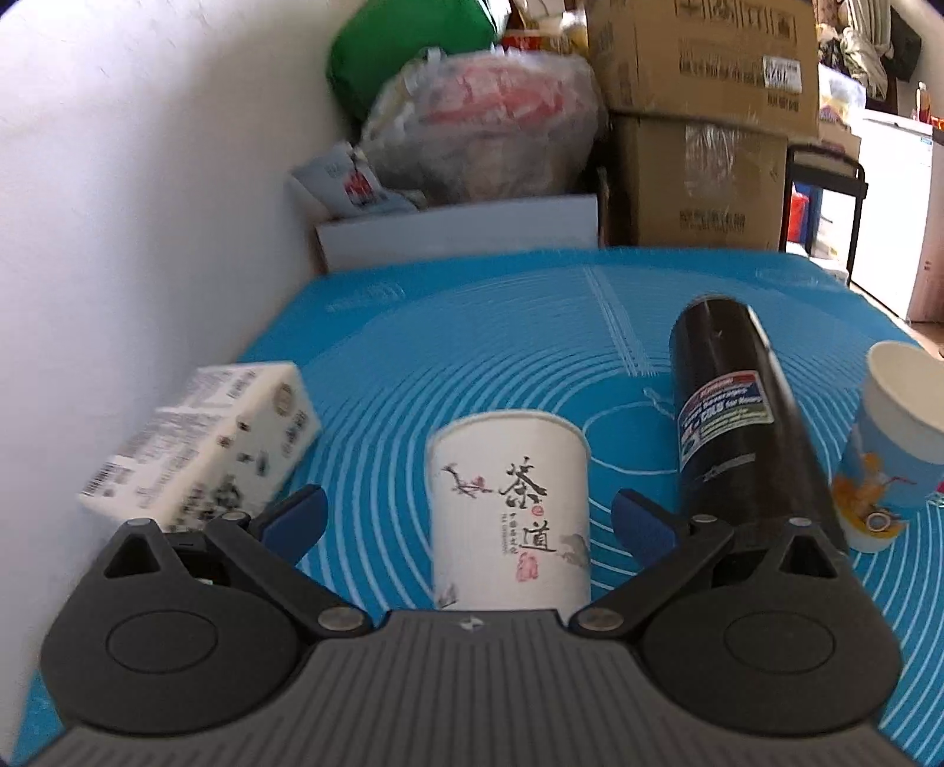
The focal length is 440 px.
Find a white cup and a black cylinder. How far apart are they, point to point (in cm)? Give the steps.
White cup: pixel (506, 475), depth ≈ 14.3 cm
Black cylinder: pixel (749, 464), depth ≈ 12.8 cm
Gap across the image ≈ 8.3 cm
Depth gap = 14.3 - 12.8 = 1.5 cm
Total distance = sqrt(gap across the image^2 + depth gap^2) = sqrt(8.3^2 + 1.5^2) = 8.4 cm
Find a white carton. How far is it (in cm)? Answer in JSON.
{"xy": [221, 448], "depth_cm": 18.1}
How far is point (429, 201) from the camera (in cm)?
53.0
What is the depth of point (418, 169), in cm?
52.7
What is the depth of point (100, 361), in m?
0.21
